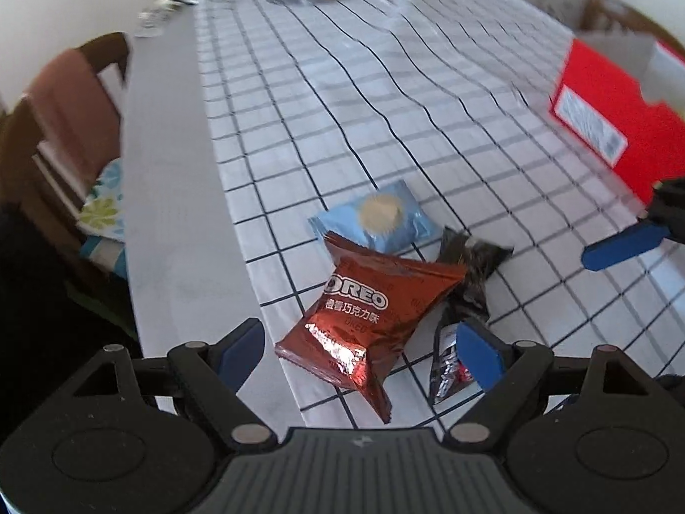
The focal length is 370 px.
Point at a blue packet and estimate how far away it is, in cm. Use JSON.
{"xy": [385, 220], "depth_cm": 27.6}
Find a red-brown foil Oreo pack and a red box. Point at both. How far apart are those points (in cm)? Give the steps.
Red-brown foil Oreo pack: at (349, 340), depth ≈ 18.4 cm
Red box: at (621, 85), depth ≈ 29.6 cm
Offset across the image ≈ 34.5 cm
Depth offset = 29.6 − 18.4 = 11.2 cm
Distance = √(offset across the image² + depth offset²) = √(34.5² + 11.2²) = 36.3 cm
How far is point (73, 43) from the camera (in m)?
0.66
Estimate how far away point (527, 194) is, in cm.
32.4
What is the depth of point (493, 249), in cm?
25.4
